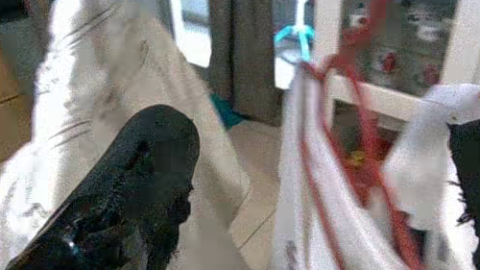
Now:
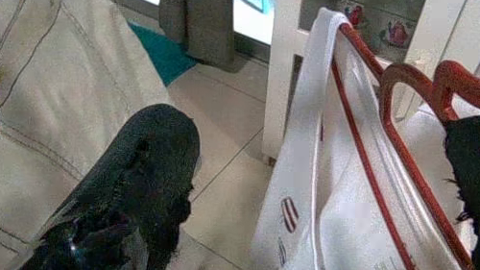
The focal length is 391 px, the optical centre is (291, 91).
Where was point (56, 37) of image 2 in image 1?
[144, 72]
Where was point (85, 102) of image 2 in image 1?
hidden
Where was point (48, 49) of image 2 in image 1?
[139, 80]
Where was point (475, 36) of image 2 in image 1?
out of view
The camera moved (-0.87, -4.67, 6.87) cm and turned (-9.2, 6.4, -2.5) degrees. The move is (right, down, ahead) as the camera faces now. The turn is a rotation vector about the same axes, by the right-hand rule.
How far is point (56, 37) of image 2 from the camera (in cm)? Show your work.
Same point in image 1: (144, 72)
Lens distortion: small
Without the rotation = (144, 72) rotated by (9.2, -6.4, 2.5) degrees = (90, -3)
Disparity in y = -3 - 37 = -40 px
Pixels from centre = -3 - 91 = -94 px
Depth = (focal length * move down - pixels from centre * move ahead) / disparity = (391 * (-4.67) - (-94) * 6.87) / (-40) = (-1825.97 - (-645.78)) / (-40) = -1180.19 / (-40) = 29.5 cm
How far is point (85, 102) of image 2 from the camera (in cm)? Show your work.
Same point in image 1: hidden, so can't triangulate
Depth by eye ≈ 32.3 cm
